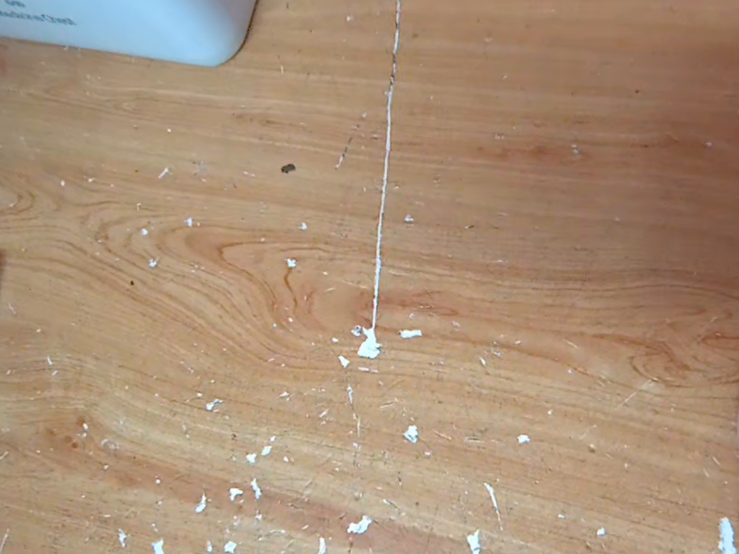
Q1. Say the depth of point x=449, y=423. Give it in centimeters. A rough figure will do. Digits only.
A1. 28

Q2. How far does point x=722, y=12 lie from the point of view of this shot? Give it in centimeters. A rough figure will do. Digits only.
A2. 28

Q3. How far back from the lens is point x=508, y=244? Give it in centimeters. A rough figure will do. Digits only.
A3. 29

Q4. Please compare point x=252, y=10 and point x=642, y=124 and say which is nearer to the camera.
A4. point x=642, y=124

